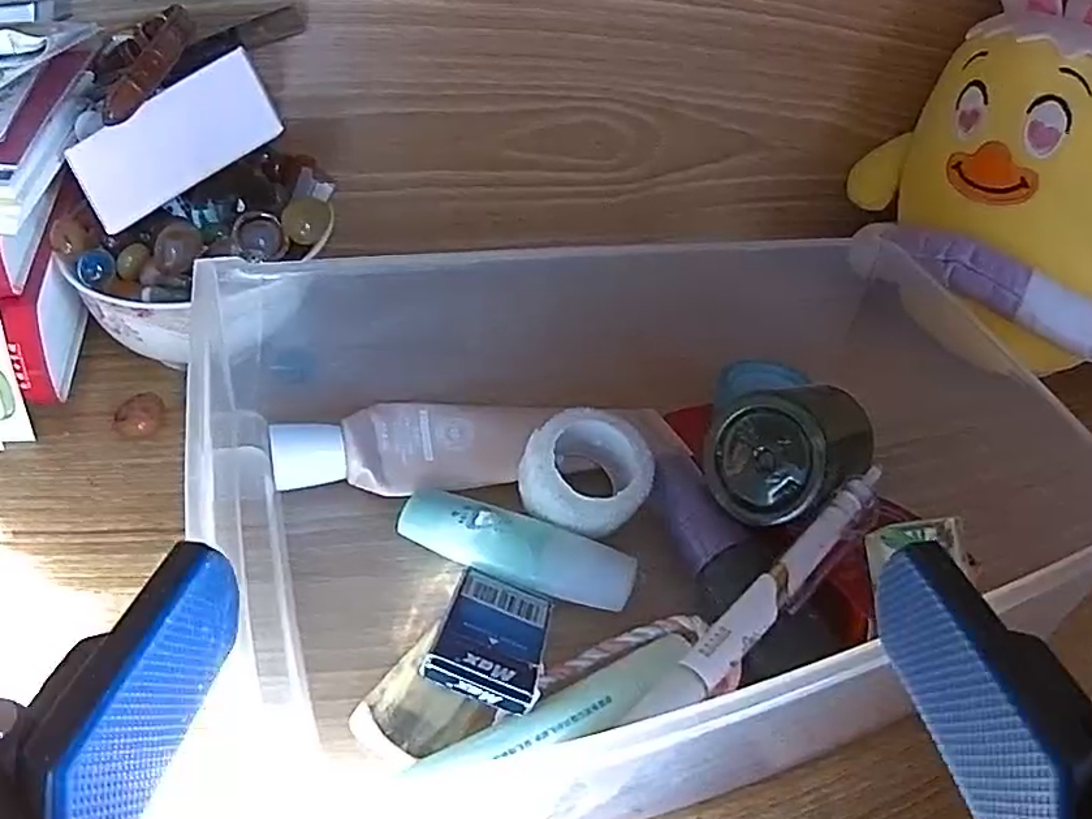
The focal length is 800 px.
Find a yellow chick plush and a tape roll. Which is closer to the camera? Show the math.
Yellow chick plush: pixel (1032, 180), depth ~ 30.5 cm
Tape roll: pixel (585, 432), depth ~ 24.8 cm
Depths: 24.8 < 30.5
Answer: tape roll
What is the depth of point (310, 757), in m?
0.177
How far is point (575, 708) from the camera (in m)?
0.181
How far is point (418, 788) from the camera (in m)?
0.111
